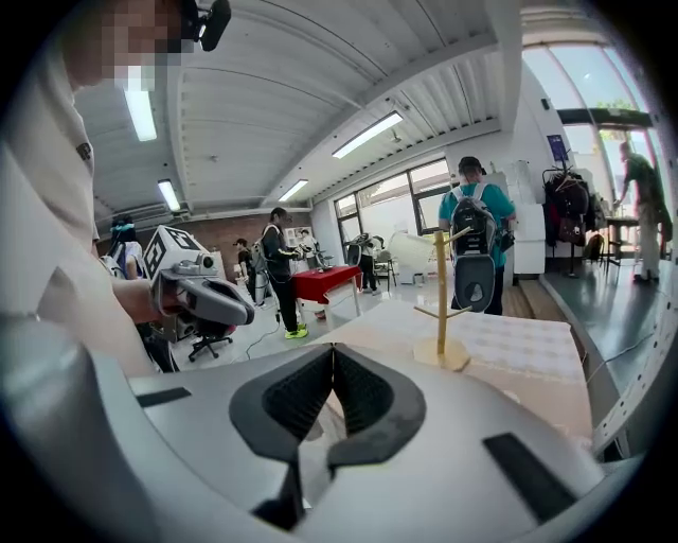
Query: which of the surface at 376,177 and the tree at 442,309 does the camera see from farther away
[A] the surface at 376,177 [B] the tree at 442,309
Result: A
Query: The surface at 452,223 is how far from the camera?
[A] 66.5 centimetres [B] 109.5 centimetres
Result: B
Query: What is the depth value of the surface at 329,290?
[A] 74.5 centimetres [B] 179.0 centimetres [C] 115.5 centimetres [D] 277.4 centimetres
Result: B
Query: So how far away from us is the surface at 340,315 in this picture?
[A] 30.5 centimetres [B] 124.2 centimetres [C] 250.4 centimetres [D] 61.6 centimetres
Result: C
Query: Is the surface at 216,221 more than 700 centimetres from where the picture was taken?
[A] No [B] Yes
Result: A
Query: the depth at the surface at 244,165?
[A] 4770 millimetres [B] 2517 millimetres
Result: B
